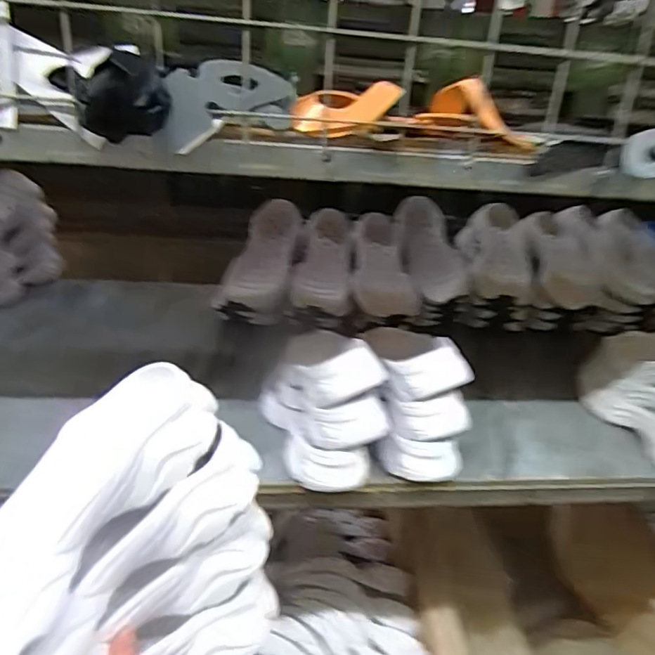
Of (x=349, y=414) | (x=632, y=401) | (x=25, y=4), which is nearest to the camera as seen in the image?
(x=25, y=4)

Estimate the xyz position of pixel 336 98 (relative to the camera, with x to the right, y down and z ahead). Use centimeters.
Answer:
(0.8, -20.2, 48.4)

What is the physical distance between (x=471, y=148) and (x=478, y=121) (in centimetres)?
2.4

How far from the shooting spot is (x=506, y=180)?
0.516 meters

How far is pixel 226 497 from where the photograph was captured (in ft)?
1.276

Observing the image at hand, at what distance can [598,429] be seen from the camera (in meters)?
0.792

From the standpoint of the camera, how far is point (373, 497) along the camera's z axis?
665 mm

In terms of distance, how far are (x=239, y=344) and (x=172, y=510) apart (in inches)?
24.79

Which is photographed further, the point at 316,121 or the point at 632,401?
the point at 632,401

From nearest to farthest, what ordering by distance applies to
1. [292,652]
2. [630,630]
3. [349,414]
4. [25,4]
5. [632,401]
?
[25,4]
[349,414]
[632,401]
[292,652]
[630,630]

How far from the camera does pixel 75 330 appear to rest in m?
0.953

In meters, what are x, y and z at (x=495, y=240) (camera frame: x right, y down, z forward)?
(0.355, -0.183, 1.158)

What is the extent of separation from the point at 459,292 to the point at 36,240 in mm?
834

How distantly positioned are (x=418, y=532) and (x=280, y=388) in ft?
2.251

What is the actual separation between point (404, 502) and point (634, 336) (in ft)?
1.638

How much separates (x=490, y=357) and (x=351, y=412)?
57.7cm

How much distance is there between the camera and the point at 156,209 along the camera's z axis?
2.045m

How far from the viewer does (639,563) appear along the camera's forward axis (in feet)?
3.713

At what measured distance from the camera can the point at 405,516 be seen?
1.283m

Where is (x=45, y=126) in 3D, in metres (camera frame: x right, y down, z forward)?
(-0.230, -0.164, 0.447)

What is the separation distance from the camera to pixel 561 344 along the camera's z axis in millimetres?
1075

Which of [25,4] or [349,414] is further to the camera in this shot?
[349,414]

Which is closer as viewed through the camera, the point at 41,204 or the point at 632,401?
the point at 632,401
